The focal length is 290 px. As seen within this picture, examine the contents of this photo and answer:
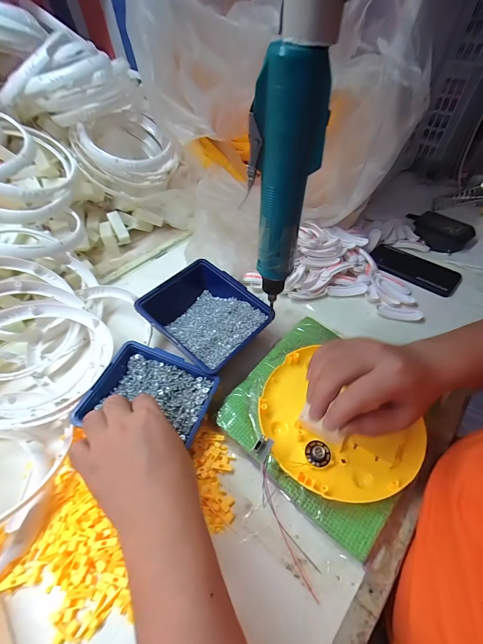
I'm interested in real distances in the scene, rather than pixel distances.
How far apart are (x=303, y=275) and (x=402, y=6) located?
39.3cm

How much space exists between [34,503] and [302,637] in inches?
11.48

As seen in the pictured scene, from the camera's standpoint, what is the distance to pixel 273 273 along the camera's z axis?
25.8 cm

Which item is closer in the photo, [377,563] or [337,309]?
[377,563]

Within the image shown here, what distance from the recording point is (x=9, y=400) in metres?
0.399

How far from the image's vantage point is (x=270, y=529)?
0.996 feet

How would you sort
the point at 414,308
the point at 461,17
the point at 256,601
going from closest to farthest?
the point at 256,601 → the point at 414,308 → the point at 461,17

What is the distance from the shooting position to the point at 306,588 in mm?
272

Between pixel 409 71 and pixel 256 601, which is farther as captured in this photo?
pixel 409 71

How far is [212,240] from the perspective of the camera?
1.764 ft

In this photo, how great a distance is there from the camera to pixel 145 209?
612mm

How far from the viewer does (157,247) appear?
0.643m

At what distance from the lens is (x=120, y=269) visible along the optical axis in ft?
1.933

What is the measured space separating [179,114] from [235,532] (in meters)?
0.599

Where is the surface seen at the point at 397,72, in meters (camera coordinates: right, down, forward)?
(0.208, -0.332, 0.384)

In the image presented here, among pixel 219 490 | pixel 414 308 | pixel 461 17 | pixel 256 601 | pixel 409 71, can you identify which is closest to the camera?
pixel 256 601

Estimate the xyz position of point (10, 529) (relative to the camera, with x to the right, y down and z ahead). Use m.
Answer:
(-0.239, 0.215, 0.298)

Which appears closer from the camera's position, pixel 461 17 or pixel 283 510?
pixel 283 510

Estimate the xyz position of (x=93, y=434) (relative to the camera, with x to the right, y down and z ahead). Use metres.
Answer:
(-0.134, 0.102, 0.261)

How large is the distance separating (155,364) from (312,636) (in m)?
0.312

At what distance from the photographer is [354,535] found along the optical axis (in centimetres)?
28.5

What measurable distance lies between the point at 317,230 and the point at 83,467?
20.32 inches

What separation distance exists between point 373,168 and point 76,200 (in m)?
0.568
